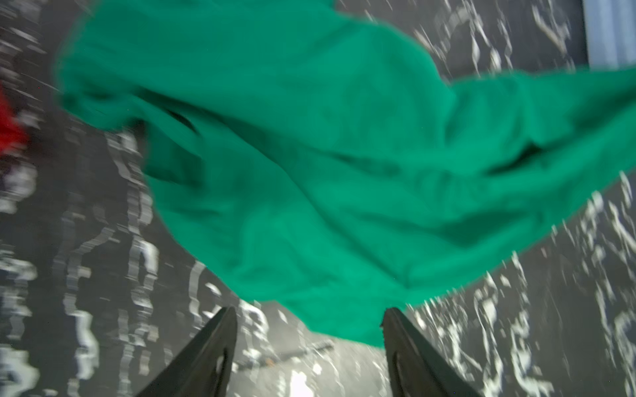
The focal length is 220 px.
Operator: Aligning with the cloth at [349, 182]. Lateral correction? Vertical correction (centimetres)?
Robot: The move is 4 cm to the right and 0 cm up.
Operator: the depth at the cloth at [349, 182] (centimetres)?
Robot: Around 21 cm.
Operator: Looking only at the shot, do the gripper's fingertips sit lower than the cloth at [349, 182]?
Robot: Yes.
